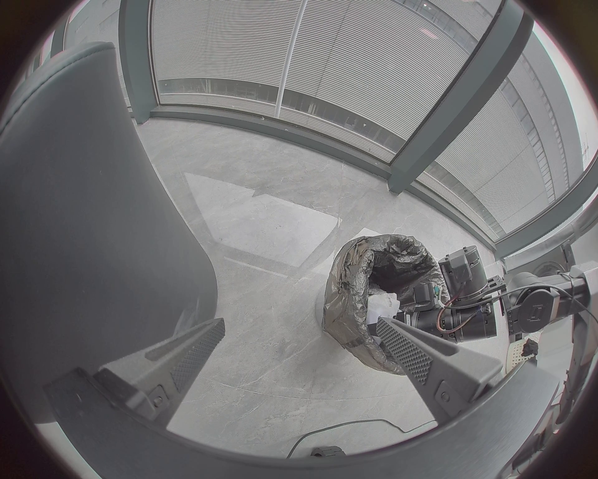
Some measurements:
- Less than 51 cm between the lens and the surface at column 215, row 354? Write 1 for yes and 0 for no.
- 1
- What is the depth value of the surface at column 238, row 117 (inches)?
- Approx. 24.2 in
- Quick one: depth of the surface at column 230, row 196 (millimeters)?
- Approx. 472 mm
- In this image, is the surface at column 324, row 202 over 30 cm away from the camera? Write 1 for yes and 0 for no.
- 1
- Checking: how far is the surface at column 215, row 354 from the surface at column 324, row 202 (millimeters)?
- Approx. 552 mm
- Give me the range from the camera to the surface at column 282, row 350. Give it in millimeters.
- Approx. 335 mm
